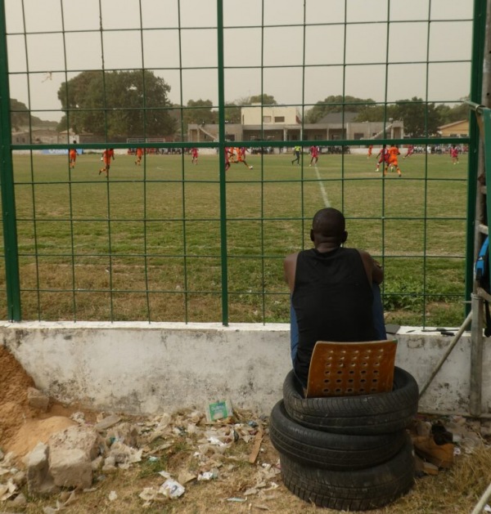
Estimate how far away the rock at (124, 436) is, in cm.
453.1
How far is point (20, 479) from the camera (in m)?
4.078
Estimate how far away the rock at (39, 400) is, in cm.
492.2
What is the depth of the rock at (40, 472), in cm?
393.6
